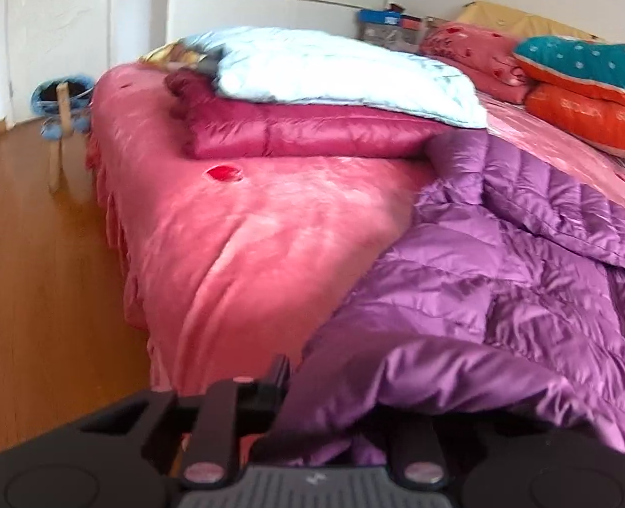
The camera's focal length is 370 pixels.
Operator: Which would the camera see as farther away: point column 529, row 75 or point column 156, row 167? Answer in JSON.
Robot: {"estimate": "point column 529, row 75"}
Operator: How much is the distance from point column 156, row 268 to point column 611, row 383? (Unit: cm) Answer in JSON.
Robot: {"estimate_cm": 37.9}
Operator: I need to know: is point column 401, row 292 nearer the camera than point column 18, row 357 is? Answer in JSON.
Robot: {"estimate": true}
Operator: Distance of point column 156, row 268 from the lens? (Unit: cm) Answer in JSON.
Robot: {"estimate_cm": 31.6}
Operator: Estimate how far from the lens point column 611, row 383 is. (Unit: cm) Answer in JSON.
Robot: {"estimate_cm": 18.0}
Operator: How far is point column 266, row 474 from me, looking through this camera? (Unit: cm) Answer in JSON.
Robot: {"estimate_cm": 5.8}
